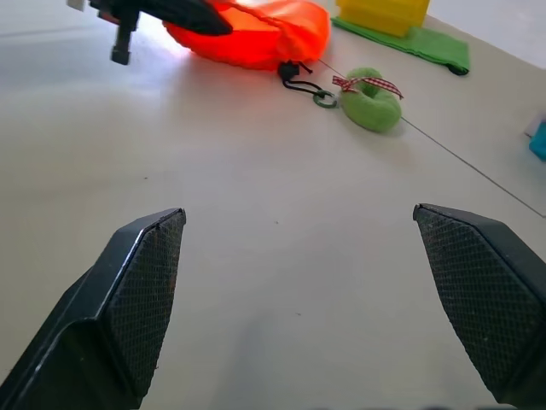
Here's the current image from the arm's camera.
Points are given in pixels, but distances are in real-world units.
The distance separating the spot at pixel [475, 280] and the spot at pixel [132, 323] is roughly 7.2 cm.
Of the spot at pixel [95, 264] and the spot at pixel [131, 84], the one nearer the lens is the spot at pixel [95, 264].
The z-distance from the camera to the spot at pixel [435, 64] is 45.1 cm.
The spot at pixel [439, 270] appears at a camera distance of 8.9 cm.
Seen from the camera, the spot at pixel [475, 280] lies at a depth of 7.3 cm.
The spot at pixel [240, 335] has a depth from the camera of 14.7 cm.
The spot at pixel [95, 264] and the spot at pixel [439, 270] sit about 8.3 cm from each other.
